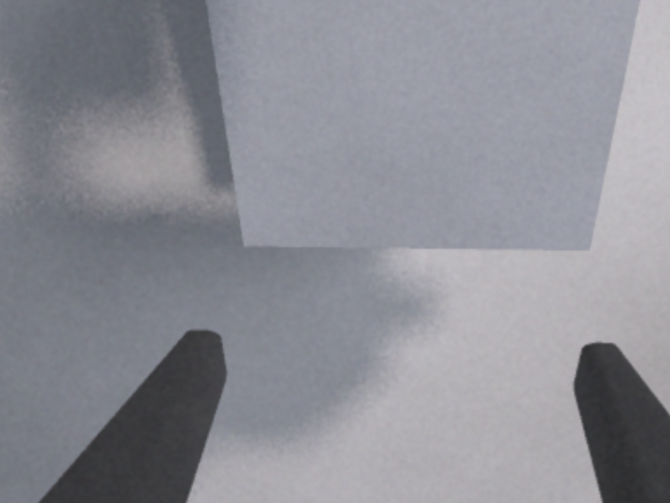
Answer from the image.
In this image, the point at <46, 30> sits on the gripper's left.
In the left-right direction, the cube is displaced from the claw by 2 millimetres right.
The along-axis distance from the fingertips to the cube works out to 32 millimetres.
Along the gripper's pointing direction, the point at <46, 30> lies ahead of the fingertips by 93 millimetres.
